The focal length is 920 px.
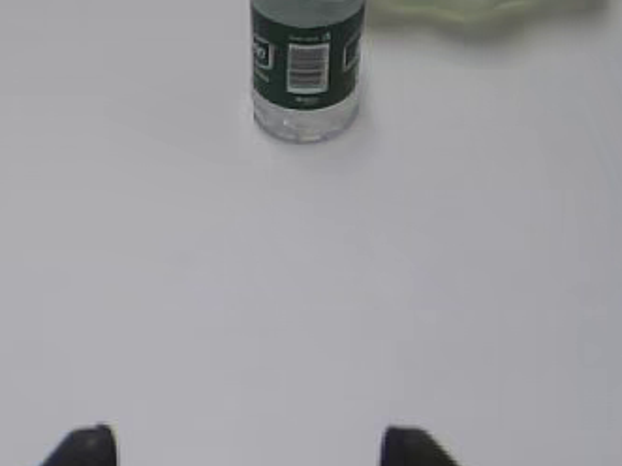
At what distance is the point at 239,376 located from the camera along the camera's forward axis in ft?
1.319

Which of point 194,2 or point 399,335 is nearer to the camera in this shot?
point 399,335

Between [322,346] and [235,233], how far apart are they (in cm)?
7.9

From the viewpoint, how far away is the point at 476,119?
525 millimetres

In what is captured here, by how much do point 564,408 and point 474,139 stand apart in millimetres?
169

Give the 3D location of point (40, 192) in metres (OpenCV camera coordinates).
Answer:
(-0.142, -0.021, 0.474)

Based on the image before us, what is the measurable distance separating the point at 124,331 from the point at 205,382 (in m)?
0.047

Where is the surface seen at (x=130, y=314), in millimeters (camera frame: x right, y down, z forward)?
(-84, 38, 422)

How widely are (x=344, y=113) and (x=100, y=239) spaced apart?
15.2 cm

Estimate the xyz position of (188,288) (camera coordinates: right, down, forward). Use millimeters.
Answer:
(-58, 26, 435)

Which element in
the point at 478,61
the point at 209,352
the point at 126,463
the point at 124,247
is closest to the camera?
the point at 126,463

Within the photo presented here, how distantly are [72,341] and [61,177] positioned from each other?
10.9cm

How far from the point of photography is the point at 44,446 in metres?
0.375

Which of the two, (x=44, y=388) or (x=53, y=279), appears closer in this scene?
(x=44, y=388)

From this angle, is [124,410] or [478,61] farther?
[478,61]

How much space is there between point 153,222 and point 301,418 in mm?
134

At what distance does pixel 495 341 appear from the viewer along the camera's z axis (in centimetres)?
42.2

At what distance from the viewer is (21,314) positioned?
419mm

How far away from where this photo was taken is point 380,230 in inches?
18.30

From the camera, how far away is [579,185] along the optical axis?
1.613 feet

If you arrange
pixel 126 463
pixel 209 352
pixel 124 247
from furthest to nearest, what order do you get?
pixel 124 247
pixel 209 352
pixel 126 463

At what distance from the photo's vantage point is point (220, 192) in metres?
0.479

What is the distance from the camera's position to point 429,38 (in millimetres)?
575
